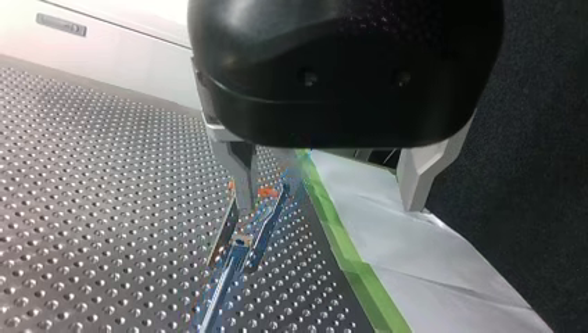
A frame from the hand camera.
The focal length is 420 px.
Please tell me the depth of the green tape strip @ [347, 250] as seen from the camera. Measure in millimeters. about 564 millimeters
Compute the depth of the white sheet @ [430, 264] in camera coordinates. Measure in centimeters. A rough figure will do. about 64 centimeters
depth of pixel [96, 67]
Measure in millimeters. about 1204 millimeters
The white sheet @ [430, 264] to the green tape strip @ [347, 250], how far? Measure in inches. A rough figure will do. about 6 inches
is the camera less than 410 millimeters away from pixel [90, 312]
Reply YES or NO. YES
